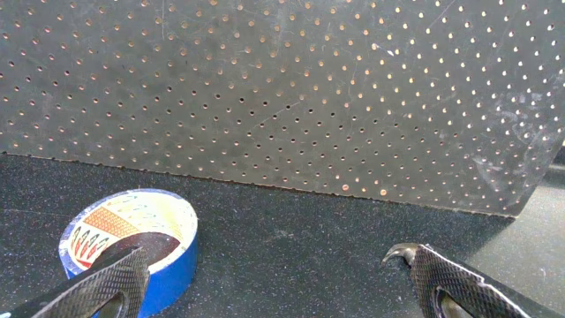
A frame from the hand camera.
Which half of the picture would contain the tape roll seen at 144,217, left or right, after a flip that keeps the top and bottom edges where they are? right
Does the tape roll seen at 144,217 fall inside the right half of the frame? no
